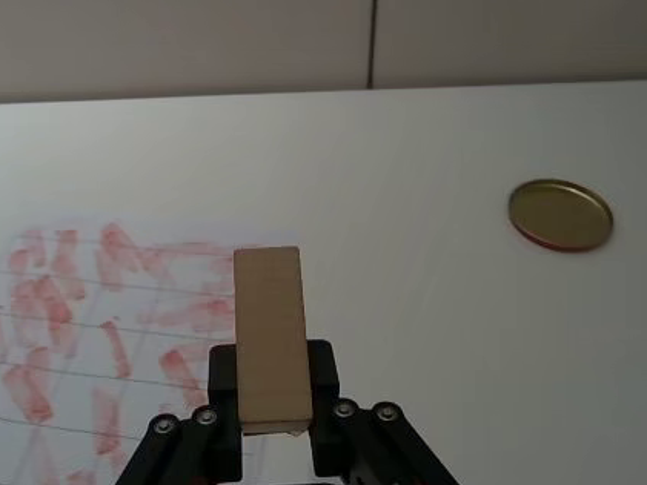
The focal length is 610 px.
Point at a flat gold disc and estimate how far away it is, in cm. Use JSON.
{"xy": [560, 214], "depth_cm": 39.7}
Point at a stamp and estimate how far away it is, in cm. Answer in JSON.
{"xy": [272, 338], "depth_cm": 15.9}
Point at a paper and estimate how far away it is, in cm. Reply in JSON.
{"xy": [72, 344], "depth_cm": 35.5}
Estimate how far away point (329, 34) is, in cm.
49.6
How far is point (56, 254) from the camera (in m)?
0.408
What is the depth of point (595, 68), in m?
0.508
